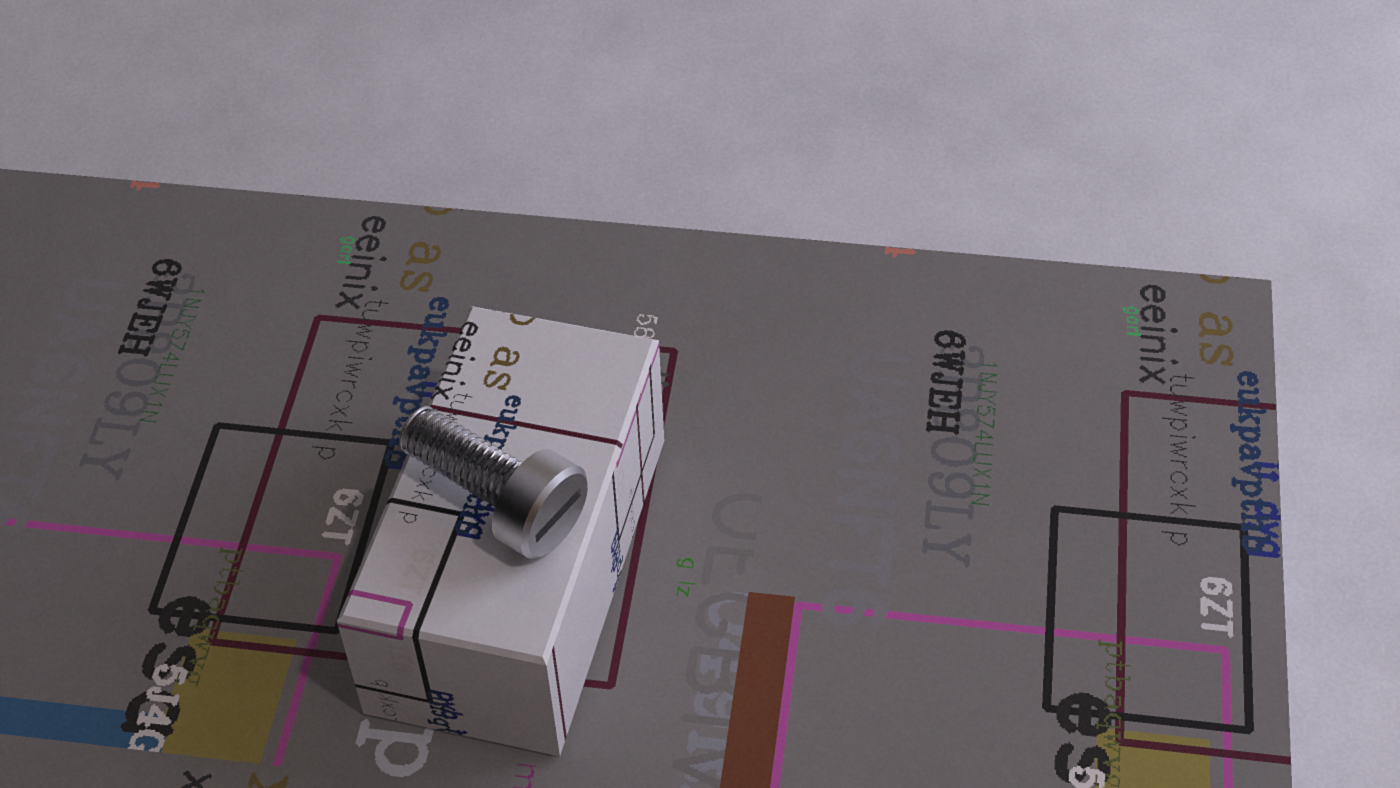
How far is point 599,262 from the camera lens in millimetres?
381

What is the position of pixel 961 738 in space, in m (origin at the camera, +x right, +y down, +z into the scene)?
(0.040, 0.052, 0.319)

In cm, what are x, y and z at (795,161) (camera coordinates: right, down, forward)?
(2.0, -4.9, 44.1)

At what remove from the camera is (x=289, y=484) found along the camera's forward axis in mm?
352

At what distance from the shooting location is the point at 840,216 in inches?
16.95

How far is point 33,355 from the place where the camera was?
370mm

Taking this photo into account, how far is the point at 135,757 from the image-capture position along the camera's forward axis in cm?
32.0

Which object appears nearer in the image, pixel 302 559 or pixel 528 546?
pixel 528 546

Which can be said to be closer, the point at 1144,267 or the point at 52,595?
the point at 52,595

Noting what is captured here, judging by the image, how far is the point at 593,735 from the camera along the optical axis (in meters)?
0.321

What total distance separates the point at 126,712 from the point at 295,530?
4.1 centimetres

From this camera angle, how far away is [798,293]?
1.233 feet

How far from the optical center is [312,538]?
1.131 ft

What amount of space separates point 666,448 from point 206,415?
0.080 metres

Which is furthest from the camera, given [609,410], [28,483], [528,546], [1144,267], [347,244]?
[1144,267]

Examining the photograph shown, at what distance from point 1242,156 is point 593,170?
13.6cm

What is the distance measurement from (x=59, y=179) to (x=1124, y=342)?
0.657 ft

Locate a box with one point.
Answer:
(474,596)
